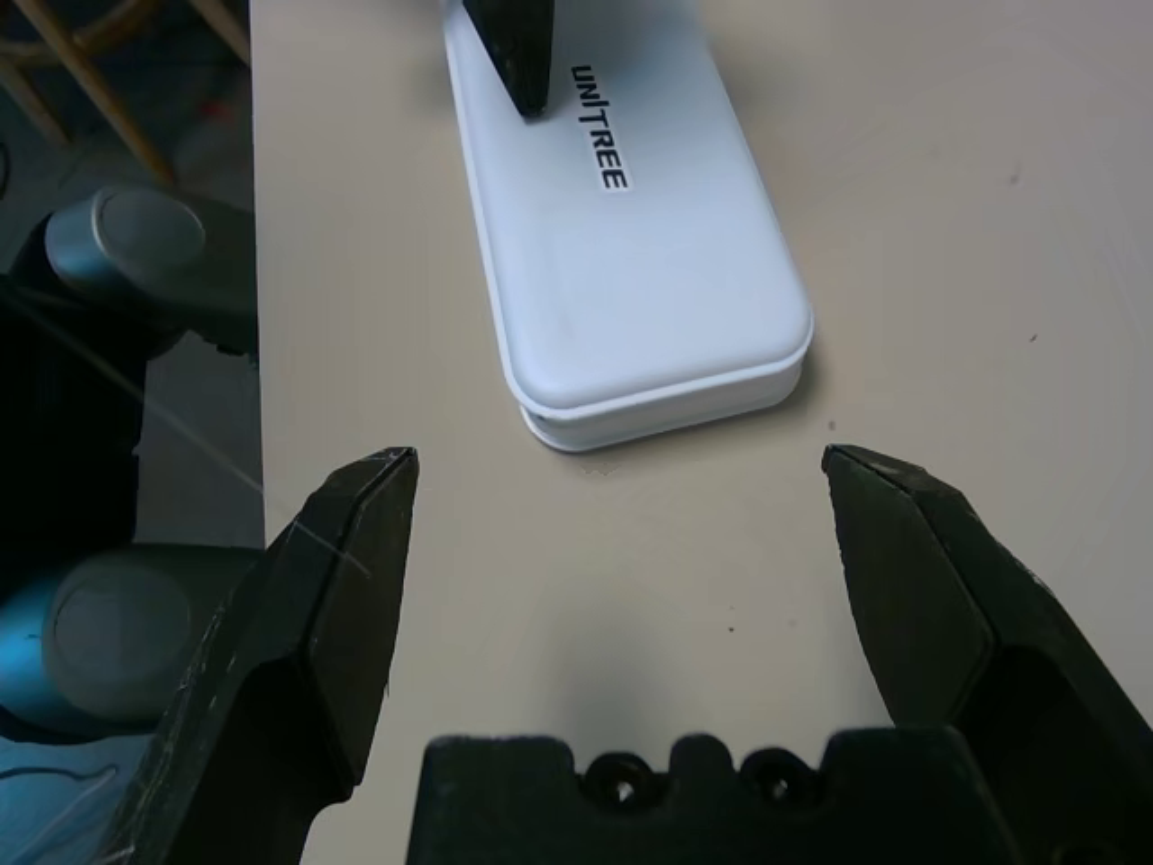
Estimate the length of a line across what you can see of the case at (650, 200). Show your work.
Physical size ~ 8.4 cm
Edges: (478, 233), (760, 180)
Size in the image = sqrt((760 - 478)**2 + (233 - 180)**2) = 287 px
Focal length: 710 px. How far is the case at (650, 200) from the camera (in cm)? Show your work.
Distance = focal length * physical size / size in the image = 710 * 8.4 / 287 = 20.8 cm
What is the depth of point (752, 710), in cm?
17.4
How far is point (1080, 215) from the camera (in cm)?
21.8
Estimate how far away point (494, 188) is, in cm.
21.4
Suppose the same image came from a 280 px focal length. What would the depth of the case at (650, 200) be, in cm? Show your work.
Distance = focal length * physical size / size in the image = 280 * 8.4 / 287 = 8.2 cm
